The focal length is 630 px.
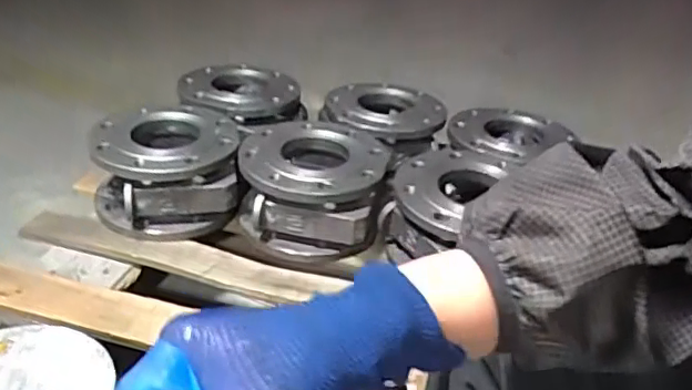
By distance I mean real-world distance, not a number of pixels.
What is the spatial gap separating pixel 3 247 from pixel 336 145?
57.4 centimetres

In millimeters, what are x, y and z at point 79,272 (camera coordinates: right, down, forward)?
(-358, 103, 848)

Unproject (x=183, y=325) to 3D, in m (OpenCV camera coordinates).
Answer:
(-0.070, 0.056, 0.274)

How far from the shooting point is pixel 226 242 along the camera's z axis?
1.054 metres

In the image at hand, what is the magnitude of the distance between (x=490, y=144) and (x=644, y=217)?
0.750 metres

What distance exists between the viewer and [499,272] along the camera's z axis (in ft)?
0.956

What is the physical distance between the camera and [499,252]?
0.295 m

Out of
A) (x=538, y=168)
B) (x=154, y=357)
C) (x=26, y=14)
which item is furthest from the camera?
(x=26, y=14)

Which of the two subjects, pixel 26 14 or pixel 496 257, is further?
pixel 26 14

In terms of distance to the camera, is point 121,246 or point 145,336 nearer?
point 145,336

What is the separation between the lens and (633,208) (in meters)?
0.291

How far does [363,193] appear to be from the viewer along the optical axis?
2.819 ft

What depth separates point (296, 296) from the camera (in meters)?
0.835

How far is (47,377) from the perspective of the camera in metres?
0.553

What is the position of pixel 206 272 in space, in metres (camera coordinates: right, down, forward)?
(-0.187, 0.104, 0.851)

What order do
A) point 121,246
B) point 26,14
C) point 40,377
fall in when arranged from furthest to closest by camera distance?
1. point 26,14
2. point 121,246
3. point 40,377

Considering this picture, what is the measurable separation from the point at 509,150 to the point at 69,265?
2.233 ft

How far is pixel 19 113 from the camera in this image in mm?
1273

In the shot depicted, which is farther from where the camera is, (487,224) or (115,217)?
(115,217)

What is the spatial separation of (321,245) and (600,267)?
63.1 cm

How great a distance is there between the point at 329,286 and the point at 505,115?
0.470 meters

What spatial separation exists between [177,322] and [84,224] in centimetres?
69.0

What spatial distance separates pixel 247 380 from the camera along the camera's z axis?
0.827 feet
